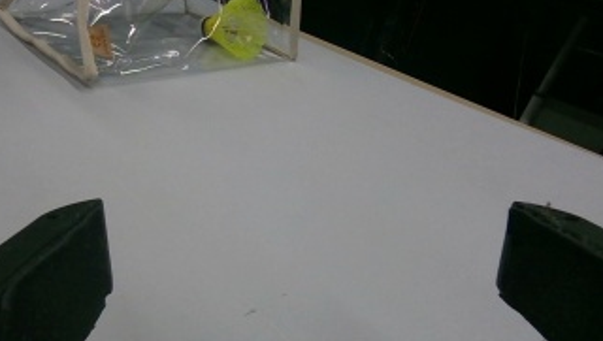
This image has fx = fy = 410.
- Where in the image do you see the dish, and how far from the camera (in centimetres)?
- I don't see any dish in this image.
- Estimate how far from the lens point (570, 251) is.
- 7.7 cm
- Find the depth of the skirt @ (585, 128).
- I can't see the skirt here.
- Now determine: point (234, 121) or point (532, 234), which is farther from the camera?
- Point (234, 121)
